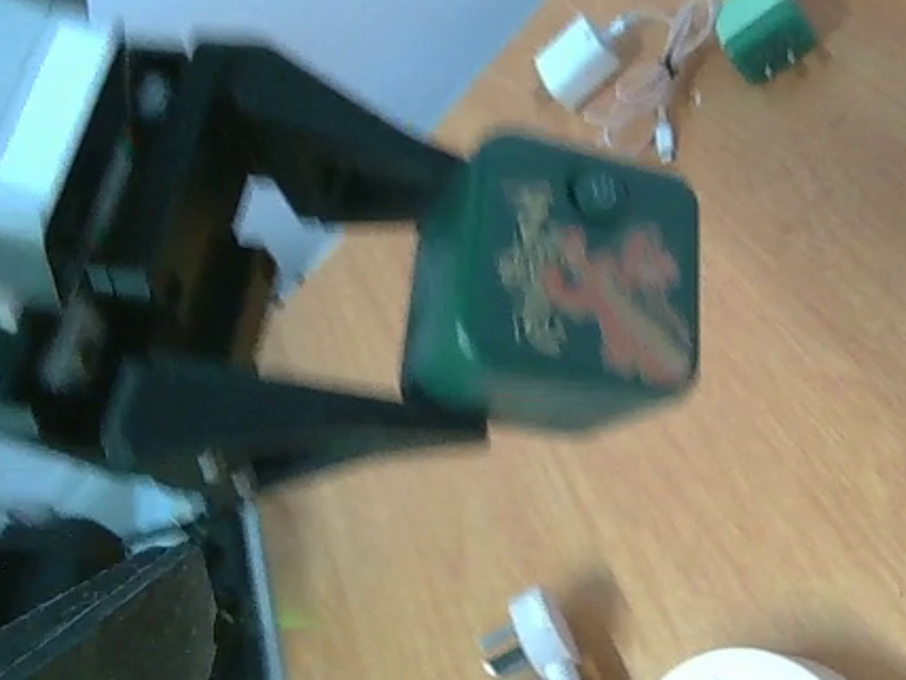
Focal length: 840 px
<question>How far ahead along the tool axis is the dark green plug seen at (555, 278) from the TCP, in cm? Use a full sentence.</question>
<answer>The along-axis distance from the fingertips to the dark green plug seen at (555, 278) works out to 8.7 centimetres.</answer>
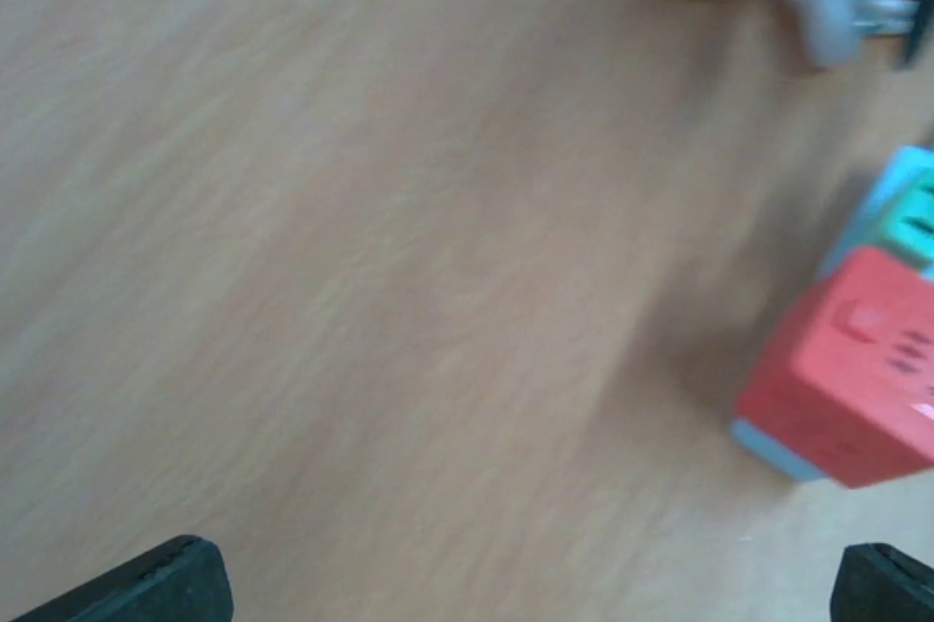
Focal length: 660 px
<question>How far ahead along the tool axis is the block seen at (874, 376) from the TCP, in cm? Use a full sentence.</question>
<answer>The along-axis distance from the fingertips to the block seen at (874, 376) works out to 11.8 centimetres.</answer>
